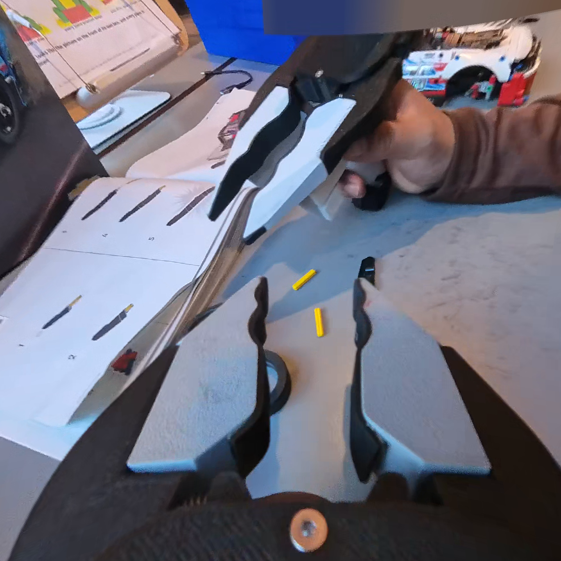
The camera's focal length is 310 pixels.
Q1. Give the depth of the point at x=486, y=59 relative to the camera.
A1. Looks like 36.0 centimetres.

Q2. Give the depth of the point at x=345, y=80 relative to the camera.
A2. Looks like 19.7 centimetres.

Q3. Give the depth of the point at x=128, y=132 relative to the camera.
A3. Looks like 53.5 centimetres.

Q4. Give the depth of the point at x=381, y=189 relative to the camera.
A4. Looks like 28.3 centimetres.

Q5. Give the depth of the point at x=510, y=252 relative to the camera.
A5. Looks like 23.0 centimetres.

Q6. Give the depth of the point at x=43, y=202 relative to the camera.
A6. Looks like 35.4 centimetres.

